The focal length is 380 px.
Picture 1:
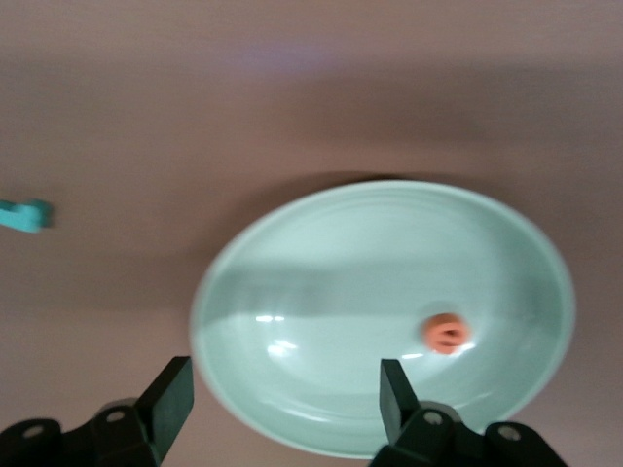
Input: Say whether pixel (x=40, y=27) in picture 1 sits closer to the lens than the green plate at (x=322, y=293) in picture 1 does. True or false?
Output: true
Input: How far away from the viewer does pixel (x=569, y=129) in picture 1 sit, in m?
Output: 0.169
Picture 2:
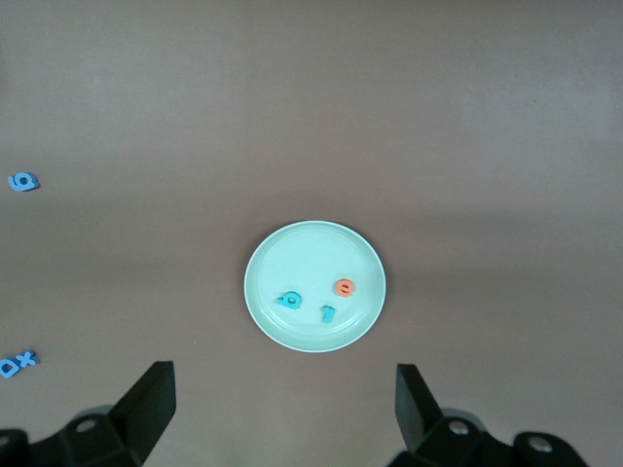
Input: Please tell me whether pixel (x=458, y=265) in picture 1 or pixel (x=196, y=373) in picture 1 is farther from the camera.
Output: pixel (x=196, y=373) in picture 1
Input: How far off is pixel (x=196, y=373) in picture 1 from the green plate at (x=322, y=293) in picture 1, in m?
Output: 0.109
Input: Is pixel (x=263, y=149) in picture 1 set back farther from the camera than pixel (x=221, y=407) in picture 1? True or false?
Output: false
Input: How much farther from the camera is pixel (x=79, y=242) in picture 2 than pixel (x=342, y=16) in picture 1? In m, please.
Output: 0.389
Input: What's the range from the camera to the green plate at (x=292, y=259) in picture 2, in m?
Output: 0.536
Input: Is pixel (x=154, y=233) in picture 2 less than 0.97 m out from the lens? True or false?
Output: true
